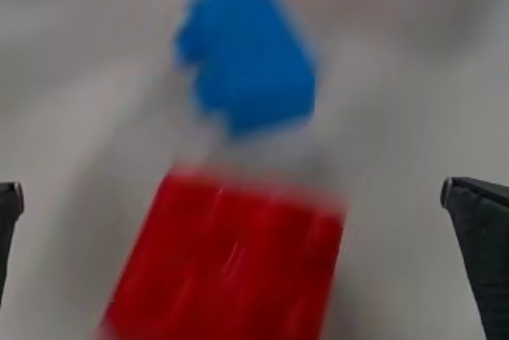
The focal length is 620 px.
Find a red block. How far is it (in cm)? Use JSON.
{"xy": [220, 300], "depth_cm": 9.4}
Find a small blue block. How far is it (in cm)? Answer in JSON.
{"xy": [251, 58], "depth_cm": 12.6}
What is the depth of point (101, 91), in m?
0.147
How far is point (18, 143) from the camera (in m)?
0.138
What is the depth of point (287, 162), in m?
0.131
